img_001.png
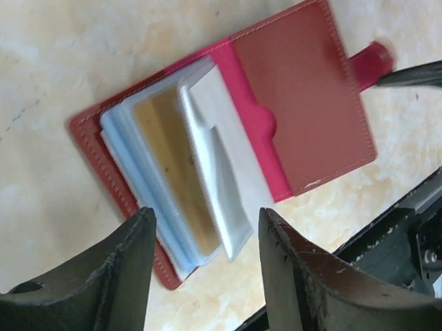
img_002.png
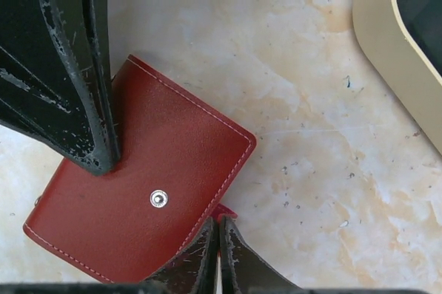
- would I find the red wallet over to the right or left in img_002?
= left
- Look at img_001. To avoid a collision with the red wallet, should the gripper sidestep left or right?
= left
